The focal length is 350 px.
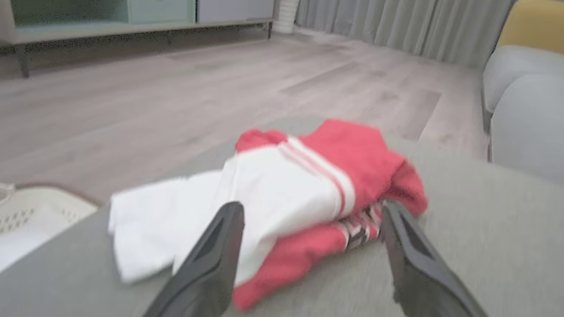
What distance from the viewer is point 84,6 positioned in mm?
1772

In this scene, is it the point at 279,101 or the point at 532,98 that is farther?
the point at 279,101

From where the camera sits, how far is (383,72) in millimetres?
2507

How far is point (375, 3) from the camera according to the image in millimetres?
3530

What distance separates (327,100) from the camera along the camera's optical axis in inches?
69.21

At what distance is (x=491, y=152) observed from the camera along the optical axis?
1.176m

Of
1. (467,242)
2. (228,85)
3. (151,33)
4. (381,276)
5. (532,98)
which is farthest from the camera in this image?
(151,33)

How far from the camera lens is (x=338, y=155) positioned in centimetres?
26.6

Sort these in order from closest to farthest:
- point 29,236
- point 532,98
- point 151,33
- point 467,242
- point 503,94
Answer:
point 467,242
point 29,236
point 532,98
point 503,94
point 151,33

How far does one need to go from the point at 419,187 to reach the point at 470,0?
3.582 meters

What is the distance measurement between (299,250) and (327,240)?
0.075 feet

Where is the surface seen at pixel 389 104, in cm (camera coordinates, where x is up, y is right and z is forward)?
(28.2, 57.1, 183.7)

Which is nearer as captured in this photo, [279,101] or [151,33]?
[279,101]

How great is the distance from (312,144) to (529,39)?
2.759 meters

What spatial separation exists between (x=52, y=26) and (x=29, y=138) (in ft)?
2.433

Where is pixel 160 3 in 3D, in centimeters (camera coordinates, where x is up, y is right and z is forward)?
(80.3, -62.6, 193.9)

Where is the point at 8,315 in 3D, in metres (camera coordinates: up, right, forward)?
(-0.087, -0.151, 0.195)

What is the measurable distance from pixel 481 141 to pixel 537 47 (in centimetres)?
131.9

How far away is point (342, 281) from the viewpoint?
0.709 feet

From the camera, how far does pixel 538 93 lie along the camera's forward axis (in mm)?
1051

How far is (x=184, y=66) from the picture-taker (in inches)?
76.19

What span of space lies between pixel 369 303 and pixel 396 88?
2.126m

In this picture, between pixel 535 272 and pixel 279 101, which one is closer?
pixel 535 272
